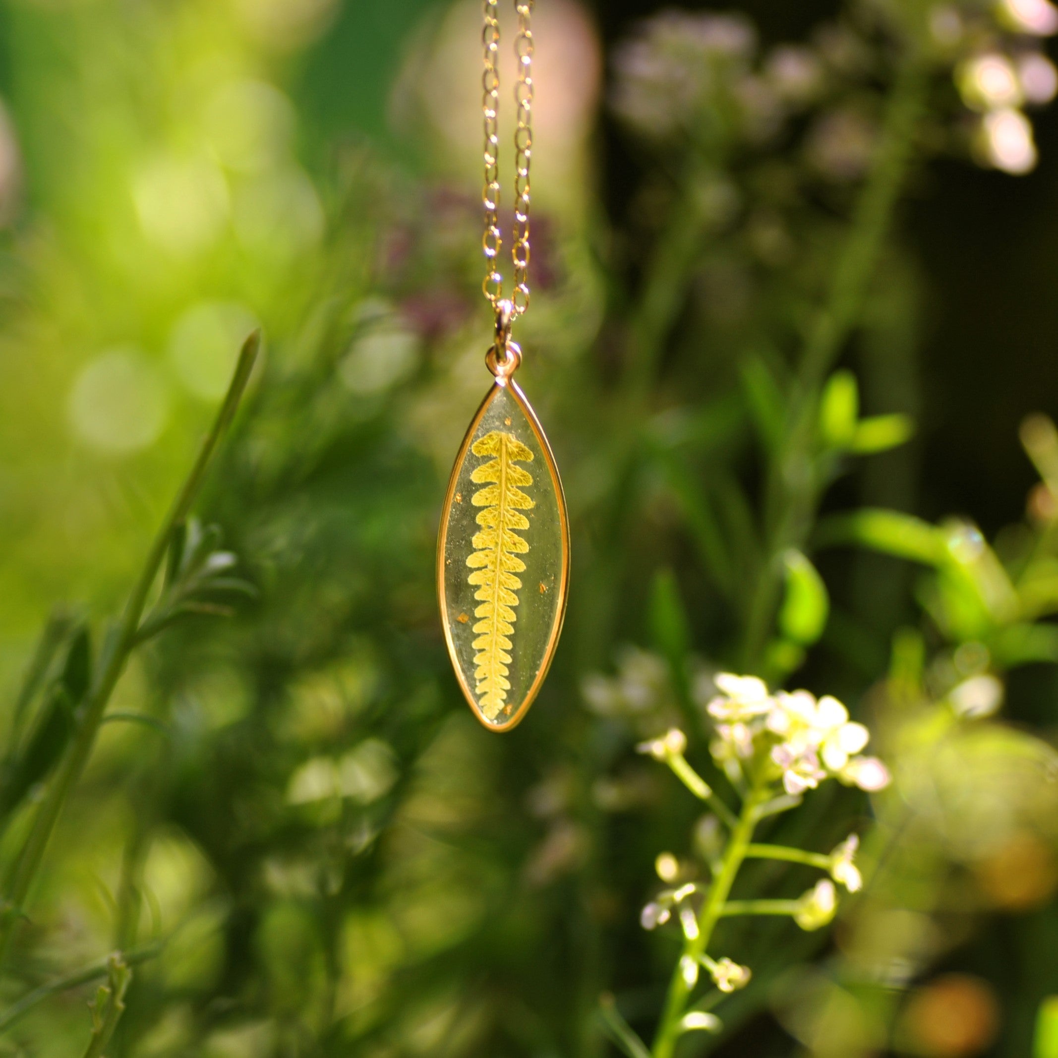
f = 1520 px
Along the camera's viewing axis, the plant stem at pixel (827, 348) is 184 mm out.
The photo places the flower cluster at pixel (791, 736) at a depth of 122 mm.
The vector from the bail loop at pixel (503, 344) to the gold metal frame at pixel (443, 539) has a length of 18 mm.
Of the two, point (586, 819) and the bail loop, the one nearest the camera is the bail loop.
Measured from the camera, the closer of the pressed fern leaf at pixel (499, 561) and point (869, 368) is the pressed fern leaf at pixel (499, 561).
As the crow flies, the flower cluster at pixel (791, 736) to the pressed fern leaf at pixel (499, 561) is 30 mm.
Of the gold metal frame and point (785, 829), the one nearer the lens is the gold metal frame.
